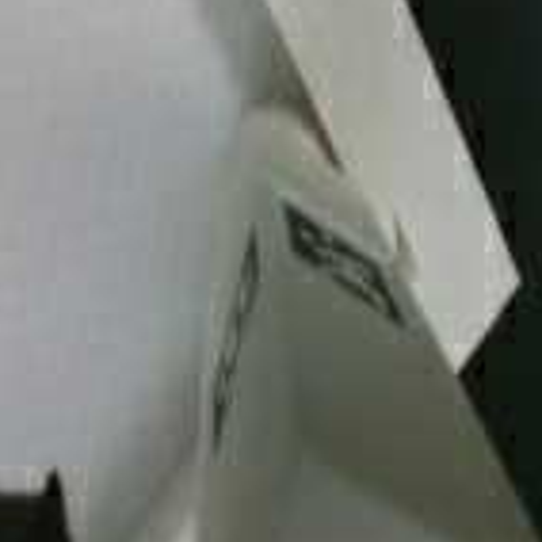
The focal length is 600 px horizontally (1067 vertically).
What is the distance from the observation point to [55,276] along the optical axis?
18.2 centimetres

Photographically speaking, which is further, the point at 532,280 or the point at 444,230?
the point at 532,280

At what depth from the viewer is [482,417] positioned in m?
0.203

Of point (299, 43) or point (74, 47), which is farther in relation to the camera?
point (74, 47)

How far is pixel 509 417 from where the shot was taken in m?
0.204

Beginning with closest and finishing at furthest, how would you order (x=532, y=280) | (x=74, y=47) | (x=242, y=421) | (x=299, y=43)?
(x=242, y=421)
(x=299, y=43)
(x=74, y=47)
(x=532, y=280)

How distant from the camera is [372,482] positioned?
5.6cm

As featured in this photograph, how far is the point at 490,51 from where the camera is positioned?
7.17 inches

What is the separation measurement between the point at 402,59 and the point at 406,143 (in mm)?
13

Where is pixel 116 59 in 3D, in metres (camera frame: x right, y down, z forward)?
(-0.045, -0.034, 0.173)

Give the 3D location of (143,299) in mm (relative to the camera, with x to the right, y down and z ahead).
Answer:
(-39, 5, 186)

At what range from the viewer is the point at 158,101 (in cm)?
17.6

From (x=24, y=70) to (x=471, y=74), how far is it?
0.433 feet

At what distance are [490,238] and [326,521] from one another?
0.124 meters

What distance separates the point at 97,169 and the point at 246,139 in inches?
2.00

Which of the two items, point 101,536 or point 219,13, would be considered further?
point 101,536

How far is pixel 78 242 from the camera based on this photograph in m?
0.181

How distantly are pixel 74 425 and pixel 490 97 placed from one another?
0.141 metres

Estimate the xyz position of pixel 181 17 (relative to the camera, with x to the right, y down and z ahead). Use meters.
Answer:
(-0.026, -0.041, 0.172)

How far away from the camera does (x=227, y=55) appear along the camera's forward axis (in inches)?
6.90

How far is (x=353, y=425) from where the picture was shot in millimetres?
61

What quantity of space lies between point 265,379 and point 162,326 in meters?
0.121

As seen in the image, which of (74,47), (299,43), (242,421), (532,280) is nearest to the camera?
(242,421)
